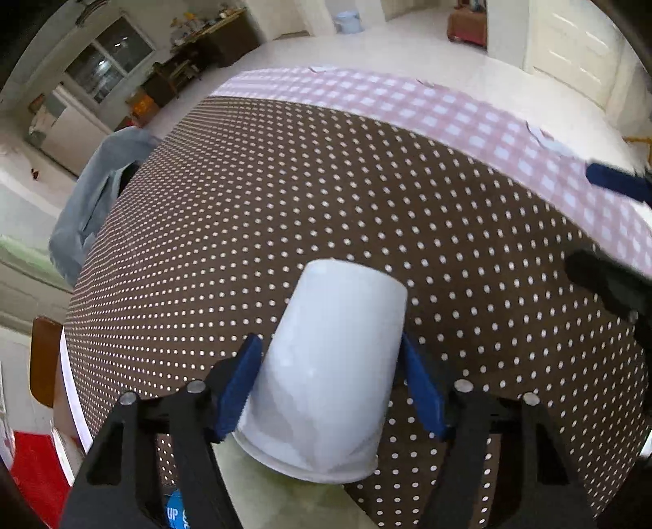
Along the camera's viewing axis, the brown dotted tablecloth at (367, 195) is 17.3 centimetres out.
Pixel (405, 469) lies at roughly 10.9 centimetres from the camera.
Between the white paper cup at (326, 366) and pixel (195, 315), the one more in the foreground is the white paper cup at (326, 366).
